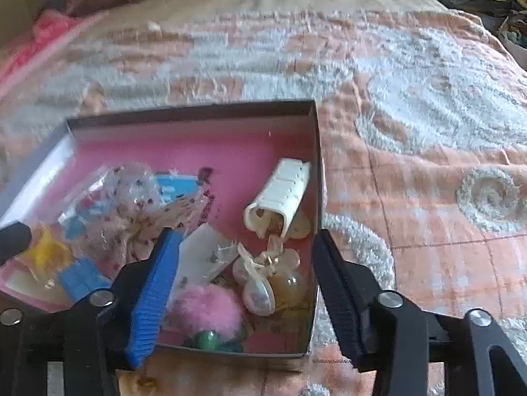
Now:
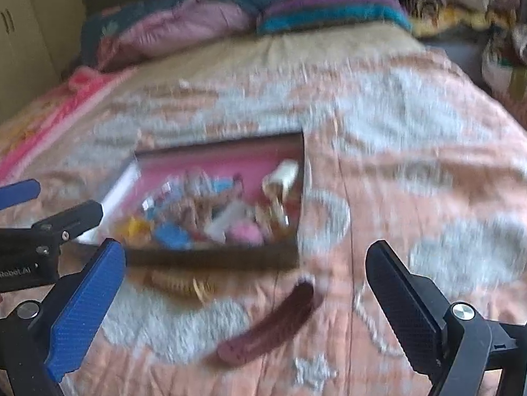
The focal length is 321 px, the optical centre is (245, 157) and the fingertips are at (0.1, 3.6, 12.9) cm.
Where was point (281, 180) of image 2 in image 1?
[281, 206]
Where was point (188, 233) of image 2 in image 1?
[111, 283]
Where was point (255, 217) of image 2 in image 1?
[231, 267]
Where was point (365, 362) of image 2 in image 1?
out of view
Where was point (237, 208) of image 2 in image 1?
[200, 241]
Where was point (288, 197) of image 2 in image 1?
[292, 226]
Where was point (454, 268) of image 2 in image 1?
out of view
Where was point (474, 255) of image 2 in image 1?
out of view
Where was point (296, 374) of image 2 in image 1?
out of view
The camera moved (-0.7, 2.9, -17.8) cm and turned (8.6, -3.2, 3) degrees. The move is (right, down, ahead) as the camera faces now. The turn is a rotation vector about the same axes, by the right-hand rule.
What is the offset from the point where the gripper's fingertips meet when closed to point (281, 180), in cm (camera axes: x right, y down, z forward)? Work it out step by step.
Same point in image 1: (281, 206)
Lens distortion: small
With the camera's turn undone = (281, 206) rotated by (-8.6, 3.2, -3) degrees = (305, 255)
Shift in y = 255 − 180 = 75 px
Pixels from centre = 255 − 157 = 98 px
Depth = (focal length × move down − pixels from centre × move ahead) ÷ shift = (321 × 2.9 − 98 × (-17.8)) ÷ 75 = (930.9 − (-1744.4)) ÷ 75 = 2675.3 ÷ 75 = 35.7 cm
Right of the camera = (x − centre x) × depth ÷ focal length = (281 − 245) × 35.7 ÷ 321 = 4.0 cm
Down from the camera = (y − centre y) × depth ÷ focal length = (180 − 157) × 35.7 ÷ 321 = 2.6 cm
Offset = (right, down, depth) − fingertips = (4.0, 2.6, 35.7) − (0.1, 3.6, 12.9) = (3.9, -1.0, 22.8) cm
Would closing now pinch that exact spot? no
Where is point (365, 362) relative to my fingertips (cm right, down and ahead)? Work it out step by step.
Same point in image 1: out of view, so can't triangulate
Depth ≈ 20.7 cm
Right of the camera ≈ 9.7 cm
Down from the camera ≈ 16.6 cm
Offset = (right, down, depth) − fingertips = (9.7, 16.6, 20.7) − (0.1, 3.6, 12.9) = (9.6, 13.0, 7.8) cm
Would closing now pinch that exact spot? no
